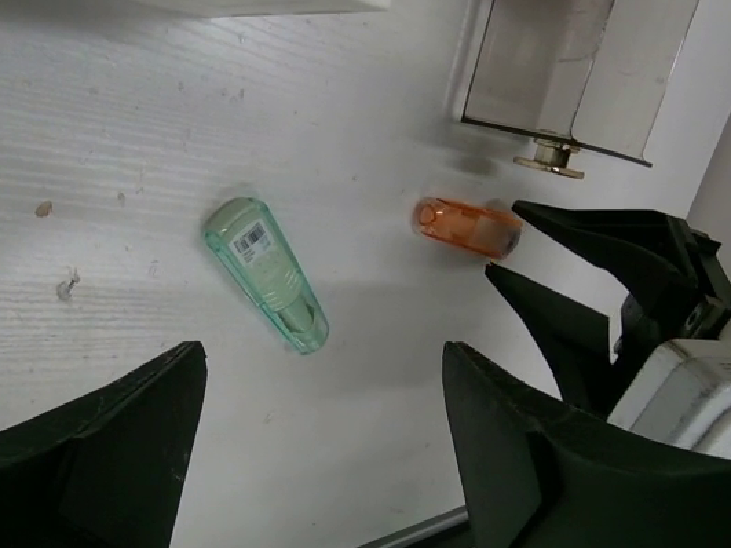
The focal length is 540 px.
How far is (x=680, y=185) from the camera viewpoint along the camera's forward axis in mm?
509

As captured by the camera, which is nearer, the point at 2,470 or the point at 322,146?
the point at 2,470

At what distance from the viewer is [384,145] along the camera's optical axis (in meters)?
0.254

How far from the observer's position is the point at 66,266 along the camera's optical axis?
0.177 meters

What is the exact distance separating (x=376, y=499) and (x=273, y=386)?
0.145 meters

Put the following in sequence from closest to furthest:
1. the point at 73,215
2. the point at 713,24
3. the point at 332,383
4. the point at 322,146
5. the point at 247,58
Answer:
the point at 73,215
the point at 247,58
the point at 322,146
the point at 332,383
the point at 713,24

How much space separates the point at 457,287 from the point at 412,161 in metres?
0.094

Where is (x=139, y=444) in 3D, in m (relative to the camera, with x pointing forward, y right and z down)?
(0.098, -0.043, 0.032)

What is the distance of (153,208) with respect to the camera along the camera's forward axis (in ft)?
0.625

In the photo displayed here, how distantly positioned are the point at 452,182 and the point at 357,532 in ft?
0.771

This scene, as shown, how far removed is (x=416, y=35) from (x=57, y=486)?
0.753ft

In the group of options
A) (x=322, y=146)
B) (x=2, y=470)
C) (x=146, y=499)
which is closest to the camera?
(x=2, y=470)

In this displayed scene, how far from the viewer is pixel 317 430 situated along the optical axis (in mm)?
290

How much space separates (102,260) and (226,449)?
0.114 meters

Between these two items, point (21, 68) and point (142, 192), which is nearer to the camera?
point (21, 68)

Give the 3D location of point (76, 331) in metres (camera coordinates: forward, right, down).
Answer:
(0.186, -0.103, 0.020)

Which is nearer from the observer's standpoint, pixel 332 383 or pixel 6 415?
pixel 6 415

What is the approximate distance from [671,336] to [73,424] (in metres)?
0.234

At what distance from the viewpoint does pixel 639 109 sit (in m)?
0.285

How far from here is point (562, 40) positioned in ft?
1.036

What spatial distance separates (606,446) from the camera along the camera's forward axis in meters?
0.076

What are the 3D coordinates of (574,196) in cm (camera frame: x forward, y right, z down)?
(38.6, 14.7, -5.4)

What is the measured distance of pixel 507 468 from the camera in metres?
0.091
